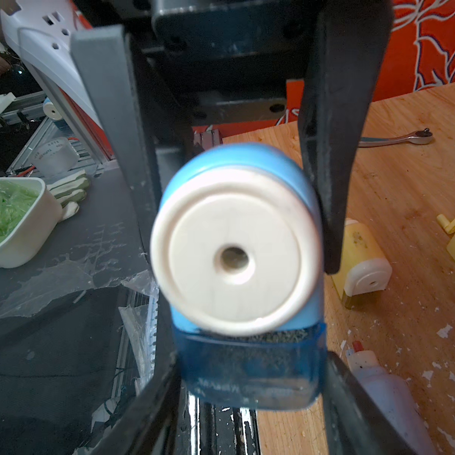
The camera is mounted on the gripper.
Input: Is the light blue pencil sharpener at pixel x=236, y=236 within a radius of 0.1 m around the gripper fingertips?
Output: Yes
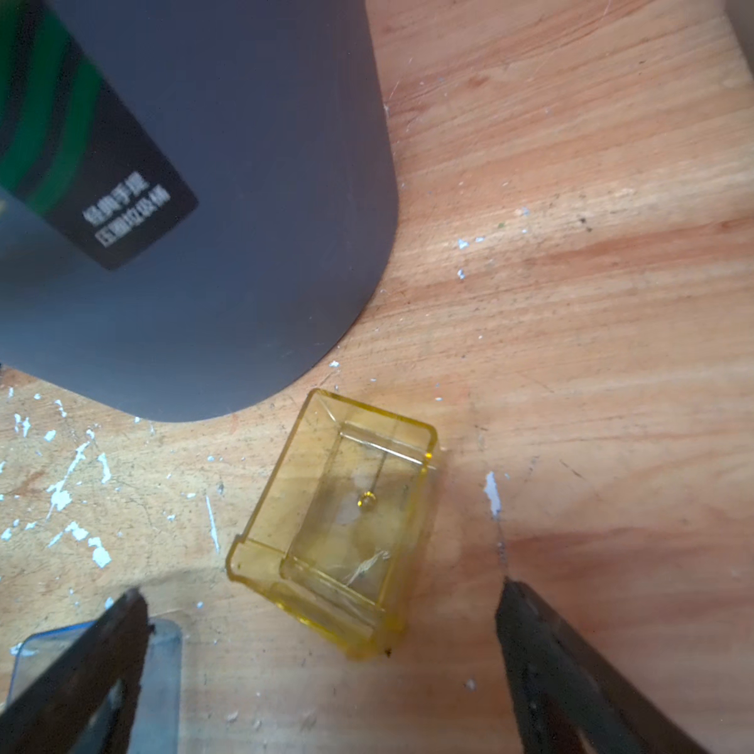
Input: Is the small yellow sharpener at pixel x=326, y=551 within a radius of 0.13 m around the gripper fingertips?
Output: Yes
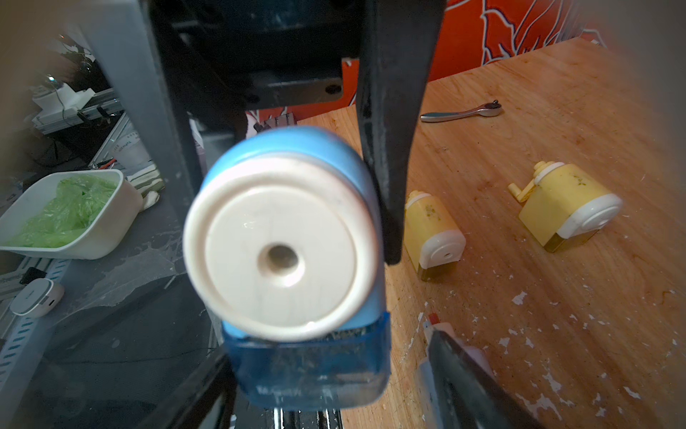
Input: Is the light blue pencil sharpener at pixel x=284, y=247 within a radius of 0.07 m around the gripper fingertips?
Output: Yes
